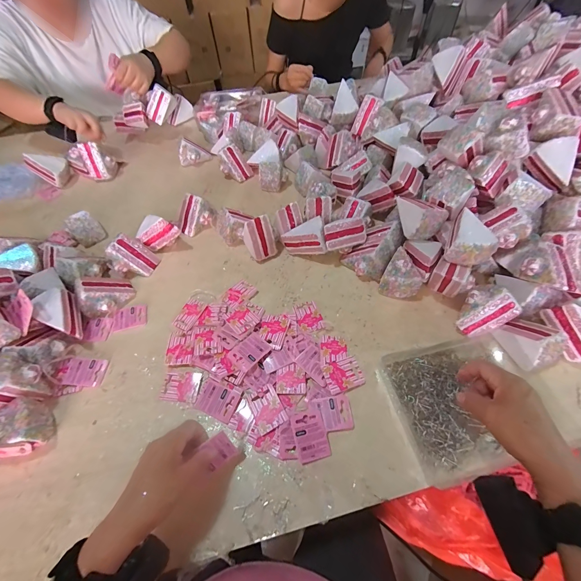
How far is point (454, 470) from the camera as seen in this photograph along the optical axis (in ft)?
1.25

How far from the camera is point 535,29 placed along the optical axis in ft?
2.63

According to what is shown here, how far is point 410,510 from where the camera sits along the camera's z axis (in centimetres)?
50.1

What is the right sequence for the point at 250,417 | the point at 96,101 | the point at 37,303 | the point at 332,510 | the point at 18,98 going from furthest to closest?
the point at 96,101 → the point at 18,98 → the point at 37,303 → the point at 250,417 → the point at 332,510

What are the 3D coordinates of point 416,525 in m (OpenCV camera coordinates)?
(0.224, 0.416, 0.497)

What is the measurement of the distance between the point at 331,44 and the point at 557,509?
1.49 metres

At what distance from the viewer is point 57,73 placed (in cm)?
94.2

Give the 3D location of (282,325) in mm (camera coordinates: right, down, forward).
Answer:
(-14, 61, 490)

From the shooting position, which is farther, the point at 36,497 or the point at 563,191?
the point at 563,191

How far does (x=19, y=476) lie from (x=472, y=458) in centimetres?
64.1

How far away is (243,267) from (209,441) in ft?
1.10

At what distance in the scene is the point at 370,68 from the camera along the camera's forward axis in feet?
3.98

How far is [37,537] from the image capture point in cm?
36.8

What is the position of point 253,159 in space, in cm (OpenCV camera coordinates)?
(-10.0, -35.3, 75.6)

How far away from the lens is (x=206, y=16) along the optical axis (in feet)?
6.22

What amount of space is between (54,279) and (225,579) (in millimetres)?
563

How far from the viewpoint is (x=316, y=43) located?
1139mm

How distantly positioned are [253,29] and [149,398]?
101.55 inches

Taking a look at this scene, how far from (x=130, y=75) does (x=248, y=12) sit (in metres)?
1.74

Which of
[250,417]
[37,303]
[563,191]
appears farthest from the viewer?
[563,191]

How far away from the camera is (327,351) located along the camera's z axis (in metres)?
0.47

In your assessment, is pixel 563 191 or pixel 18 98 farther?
pixel 18 98

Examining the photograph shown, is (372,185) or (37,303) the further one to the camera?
(372,185)
